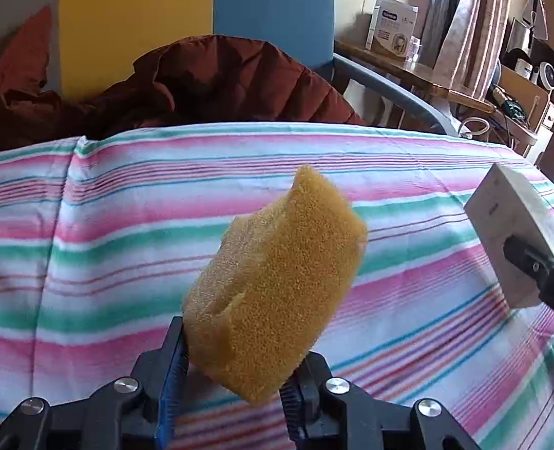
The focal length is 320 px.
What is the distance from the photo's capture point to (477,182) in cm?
35.3

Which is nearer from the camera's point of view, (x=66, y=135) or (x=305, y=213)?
(x=305, y=213)

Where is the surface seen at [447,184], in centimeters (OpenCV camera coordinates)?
(19.5, -4.7, 31.9)

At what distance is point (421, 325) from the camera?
0.16 m

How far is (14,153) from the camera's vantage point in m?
0.21

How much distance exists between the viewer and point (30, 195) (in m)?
0.17

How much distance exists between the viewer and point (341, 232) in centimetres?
7.8

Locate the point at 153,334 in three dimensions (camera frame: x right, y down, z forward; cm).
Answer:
(-5.4, 4.8, 12.5)

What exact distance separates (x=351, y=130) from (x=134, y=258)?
297 millimetres

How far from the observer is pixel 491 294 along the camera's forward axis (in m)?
0.20

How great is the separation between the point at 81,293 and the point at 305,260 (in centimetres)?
12.2

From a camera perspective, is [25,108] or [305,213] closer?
[305,213]

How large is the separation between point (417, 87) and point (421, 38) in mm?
814

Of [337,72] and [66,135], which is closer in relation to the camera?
[66,135]

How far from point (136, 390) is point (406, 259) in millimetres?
188

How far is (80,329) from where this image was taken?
0.12 m

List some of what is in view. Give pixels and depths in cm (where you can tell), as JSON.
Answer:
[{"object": "carton", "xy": [509, 221]}, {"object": "yellow sponge", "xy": [279, 288], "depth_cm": 7.5}, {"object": "striped sheet", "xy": [31, 242], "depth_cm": 14.5}]

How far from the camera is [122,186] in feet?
0.66
